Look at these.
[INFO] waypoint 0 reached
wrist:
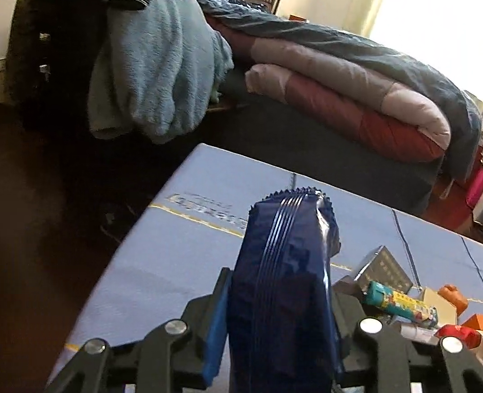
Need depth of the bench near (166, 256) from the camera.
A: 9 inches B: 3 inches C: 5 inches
A
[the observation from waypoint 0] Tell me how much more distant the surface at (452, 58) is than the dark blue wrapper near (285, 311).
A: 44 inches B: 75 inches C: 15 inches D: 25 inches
B
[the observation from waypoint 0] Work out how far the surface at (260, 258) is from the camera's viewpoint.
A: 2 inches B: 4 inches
B
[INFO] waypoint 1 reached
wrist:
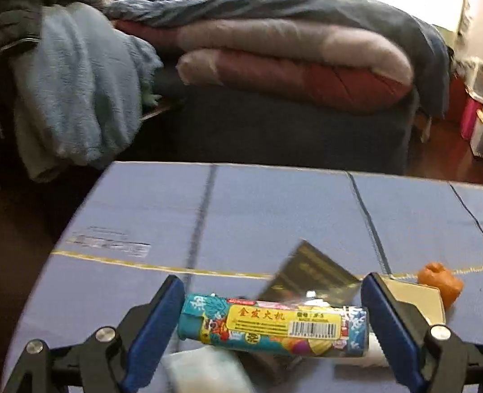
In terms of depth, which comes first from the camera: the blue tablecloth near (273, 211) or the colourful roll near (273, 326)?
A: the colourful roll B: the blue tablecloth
A
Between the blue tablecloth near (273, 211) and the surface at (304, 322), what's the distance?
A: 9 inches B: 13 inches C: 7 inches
C
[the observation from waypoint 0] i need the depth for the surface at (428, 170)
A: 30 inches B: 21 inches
B
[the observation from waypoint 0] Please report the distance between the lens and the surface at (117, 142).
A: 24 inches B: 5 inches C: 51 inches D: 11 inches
A
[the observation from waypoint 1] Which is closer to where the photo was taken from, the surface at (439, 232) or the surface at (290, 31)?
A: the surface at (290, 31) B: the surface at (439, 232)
B
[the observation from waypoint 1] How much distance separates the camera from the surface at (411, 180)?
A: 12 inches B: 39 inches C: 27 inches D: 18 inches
A
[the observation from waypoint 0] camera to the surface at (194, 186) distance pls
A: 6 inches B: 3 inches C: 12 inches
C
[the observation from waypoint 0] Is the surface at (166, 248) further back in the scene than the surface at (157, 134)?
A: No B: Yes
A
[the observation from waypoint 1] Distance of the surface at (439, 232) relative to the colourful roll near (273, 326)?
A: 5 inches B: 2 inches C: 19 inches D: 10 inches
D
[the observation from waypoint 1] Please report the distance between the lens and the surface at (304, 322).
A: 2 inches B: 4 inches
B
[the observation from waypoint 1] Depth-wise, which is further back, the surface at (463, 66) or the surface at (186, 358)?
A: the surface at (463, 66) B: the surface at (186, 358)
A
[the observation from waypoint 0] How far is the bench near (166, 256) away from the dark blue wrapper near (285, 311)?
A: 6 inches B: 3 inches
A
